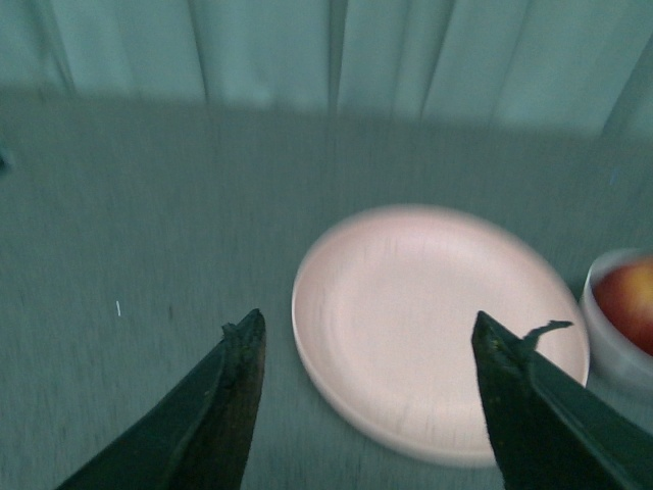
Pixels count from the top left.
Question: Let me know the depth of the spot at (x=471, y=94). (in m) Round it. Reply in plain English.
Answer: Measured from the camera, the spot at (x=471, y=94) is 0.58 m away.

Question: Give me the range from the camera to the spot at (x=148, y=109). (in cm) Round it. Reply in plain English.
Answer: The spot at (x=148, y=109) has a depth from the camera of 60 cm.

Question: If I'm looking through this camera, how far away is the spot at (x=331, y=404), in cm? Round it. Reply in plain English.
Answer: The distance between the lens and the spot at (x=331, y=404) is 27 cm.

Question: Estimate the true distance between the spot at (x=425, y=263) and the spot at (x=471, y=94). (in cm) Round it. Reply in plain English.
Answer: The distance from the spot at (x=425, y=263) to the spot at (x=471, y=94) is 32 cm.

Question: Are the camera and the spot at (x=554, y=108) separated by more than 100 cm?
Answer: No.

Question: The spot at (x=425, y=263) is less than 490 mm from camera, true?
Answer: Yes.

